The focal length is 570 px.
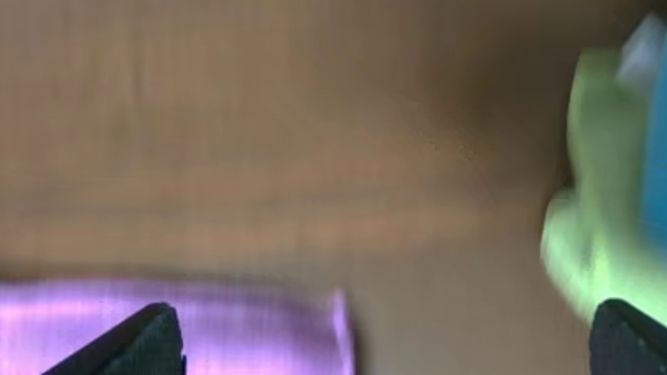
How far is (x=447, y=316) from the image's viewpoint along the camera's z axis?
230mm

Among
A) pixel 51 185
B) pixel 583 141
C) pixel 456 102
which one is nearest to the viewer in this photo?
pixel 583 141

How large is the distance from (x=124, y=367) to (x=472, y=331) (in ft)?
0.566

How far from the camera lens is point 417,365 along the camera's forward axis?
229mm

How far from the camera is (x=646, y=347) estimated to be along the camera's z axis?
0.075 meters

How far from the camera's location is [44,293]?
0.842 ft

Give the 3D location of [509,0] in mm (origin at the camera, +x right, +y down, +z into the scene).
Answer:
(80, -84, 246)

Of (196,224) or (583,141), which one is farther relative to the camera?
(196,224)

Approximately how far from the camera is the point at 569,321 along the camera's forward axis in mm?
222

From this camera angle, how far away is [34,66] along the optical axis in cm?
27.5

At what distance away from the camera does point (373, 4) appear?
25.6 cm

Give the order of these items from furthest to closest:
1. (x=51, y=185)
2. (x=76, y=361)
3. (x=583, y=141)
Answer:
(x=51, y=185) > (x=583, y=141) > (x=76, y=361)

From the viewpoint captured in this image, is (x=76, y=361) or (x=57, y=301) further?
(x=57, y=301)

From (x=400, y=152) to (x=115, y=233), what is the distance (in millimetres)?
128

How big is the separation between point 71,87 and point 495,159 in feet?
0.642

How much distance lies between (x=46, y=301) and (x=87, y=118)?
8.1cm

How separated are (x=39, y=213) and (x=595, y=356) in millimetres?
242

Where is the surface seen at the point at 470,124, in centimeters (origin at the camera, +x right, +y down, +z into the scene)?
(5.9, -2.7, 24.0)

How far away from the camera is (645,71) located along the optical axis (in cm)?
21.8

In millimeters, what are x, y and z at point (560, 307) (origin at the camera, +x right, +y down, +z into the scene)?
(90, 47, 224)

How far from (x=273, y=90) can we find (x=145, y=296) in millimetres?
103

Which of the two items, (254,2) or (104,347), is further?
(254,2)

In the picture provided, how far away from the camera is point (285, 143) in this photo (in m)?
0.251
